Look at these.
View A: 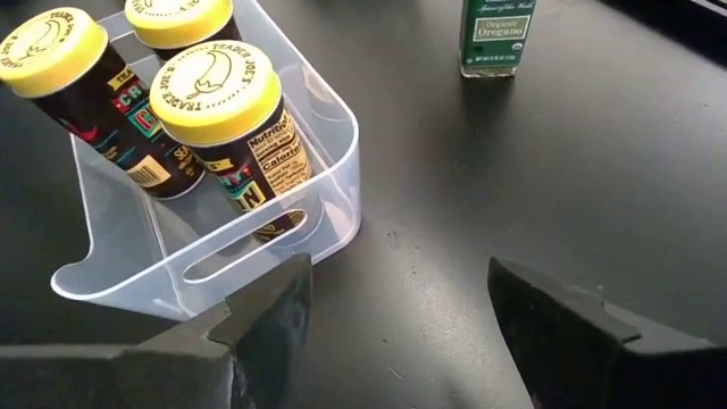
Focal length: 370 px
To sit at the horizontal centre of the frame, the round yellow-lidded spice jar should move right.
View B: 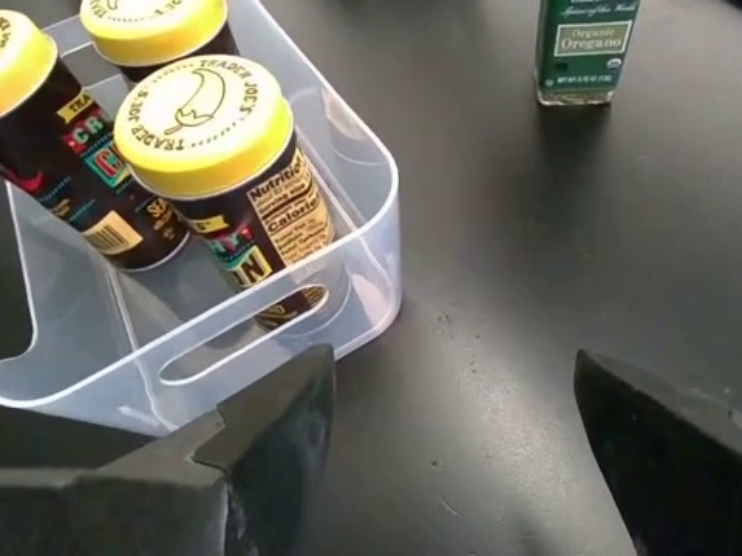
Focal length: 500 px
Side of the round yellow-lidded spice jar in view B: left.
